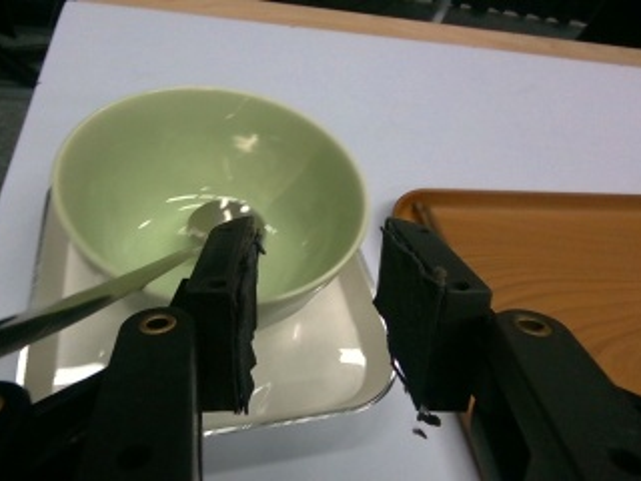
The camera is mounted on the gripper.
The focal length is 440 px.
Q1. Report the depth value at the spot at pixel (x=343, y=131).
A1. approximately 13 inches

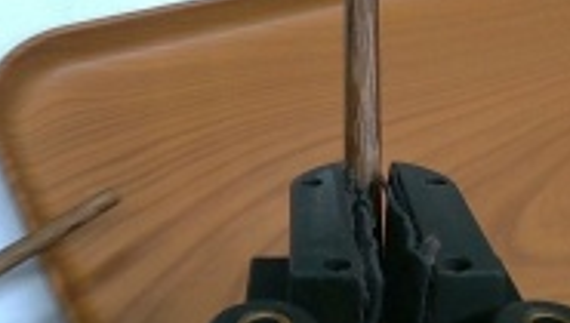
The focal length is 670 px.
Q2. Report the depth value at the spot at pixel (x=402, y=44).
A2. approximately 10 inches

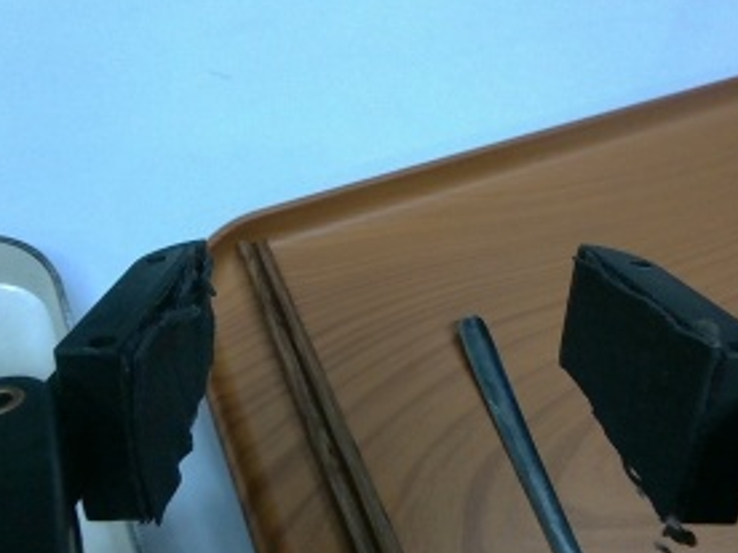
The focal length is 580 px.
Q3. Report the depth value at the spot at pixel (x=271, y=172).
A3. approximately 9 inches

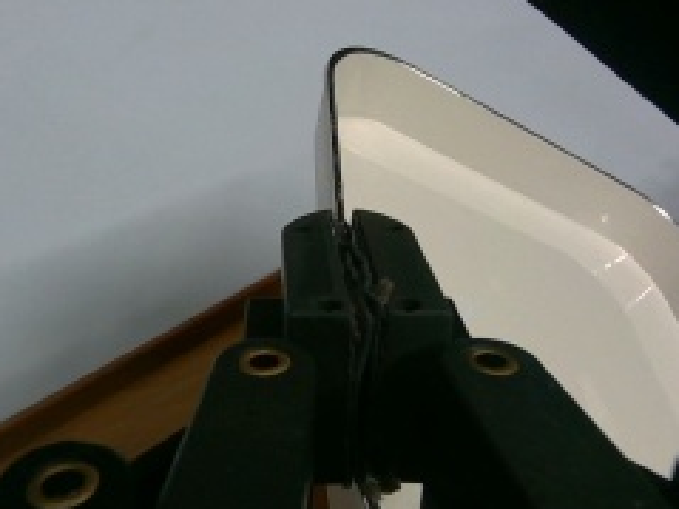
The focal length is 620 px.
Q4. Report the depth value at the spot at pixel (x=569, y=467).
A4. approximately 2 inches

